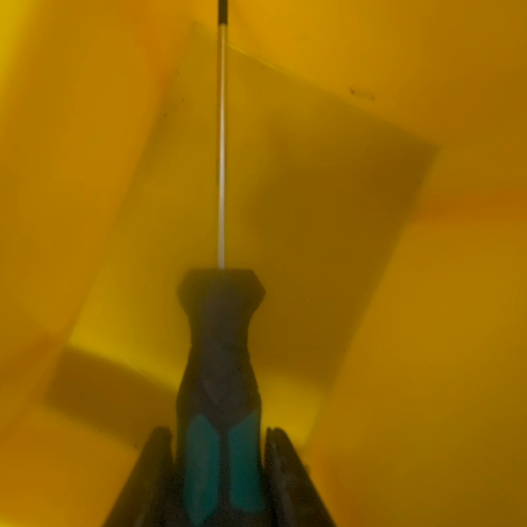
Prompt: The screwdriver located at (218, 513) is how far from the camera (centimeters)? Roughly is fine. Number only.
Response: 7

